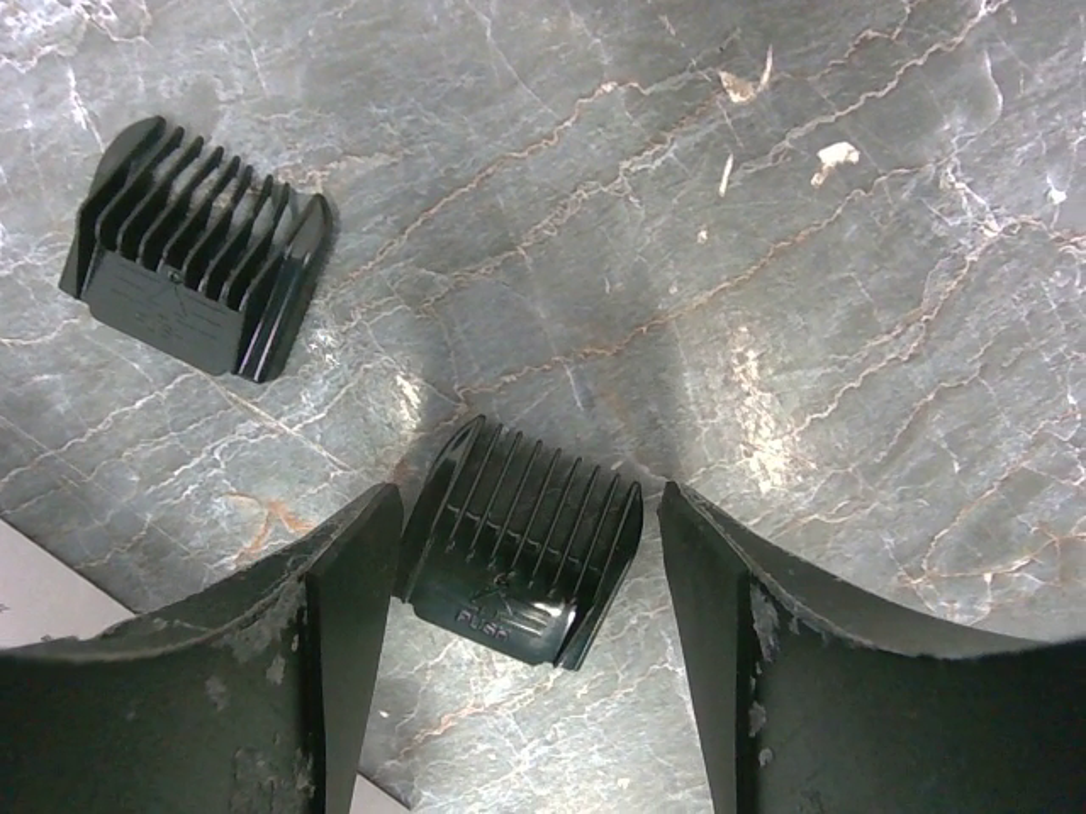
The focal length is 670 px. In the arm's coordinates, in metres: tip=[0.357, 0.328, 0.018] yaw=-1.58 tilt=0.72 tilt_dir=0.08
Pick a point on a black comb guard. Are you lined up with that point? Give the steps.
Black comb guard: pixel (197, 255)
Where the gripper would land, going straight down: (531, 501)
Error right in the picture ~ -0.066 m
Error up in the picture ~ 0.053 m
Picture right, in the arm's axes = (cos(yaw), sin(yaw)) = (cos(-1.58), sin(-1.58)) = (-0.009, -1.000)
Picture up, in the arm's axes = (-sin(yaw), cos(yaw)) = (1.000, -0.009)
Move = error right * picture right + error up * picture up = -0.066 * (-0.009, -1.000) + 0.053 * (1.000, -0.009) = (0.054, 0.066) m
New position = tip + move = (0.357, 0.328) + (0.054, 0.066) = (0.411, 0.394) m
Length of the move = sqrt(0.054**2 + 0.066**2) = 0.085 m
Lined up (within 0.02 m)? 0.085 >= 0.02, so no
